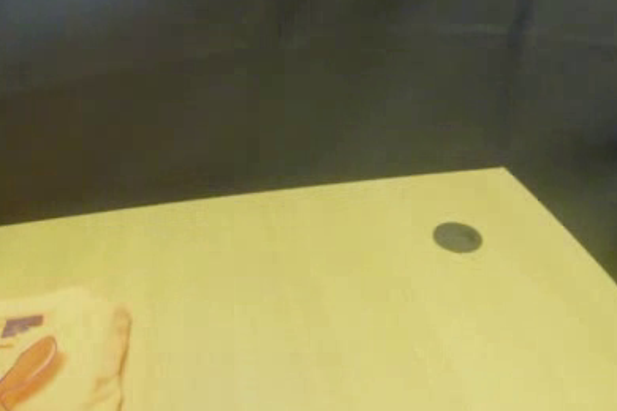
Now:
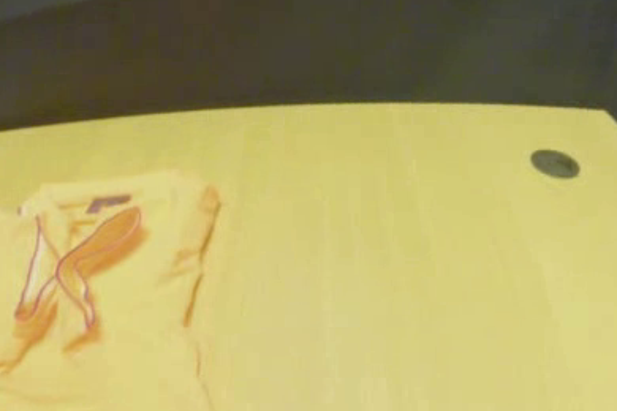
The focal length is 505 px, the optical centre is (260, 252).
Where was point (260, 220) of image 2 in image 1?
[171, 331]
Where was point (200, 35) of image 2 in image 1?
[94, 131]
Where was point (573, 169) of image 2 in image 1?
[476, 241]
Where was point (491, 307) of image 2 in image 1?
[406, 403]
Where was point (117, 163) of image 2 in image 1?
[26, 278]
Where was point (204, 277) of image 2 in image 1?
[126, 398]
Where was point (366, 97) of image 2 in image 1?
[264, 181]
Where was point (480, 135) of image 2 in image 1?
[380, 216]
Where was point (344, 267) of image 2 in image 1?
[259, 377]
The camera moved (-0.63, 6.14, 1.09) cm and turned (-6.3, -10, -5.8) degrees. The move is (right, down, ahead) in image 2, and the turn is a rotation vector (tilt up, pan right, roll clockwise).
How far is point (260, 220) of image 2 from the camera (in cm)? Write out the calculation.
In image 1: (171, 331)
Lens distortion: too large to triangulate
Depth by eye ≈ 46.8 cm
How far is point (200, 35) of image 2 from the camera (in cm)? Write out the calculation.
In image 1: (94, 131)
Lens distortion: too large to triangulate
Depth by eye ≈ 59.9 cm
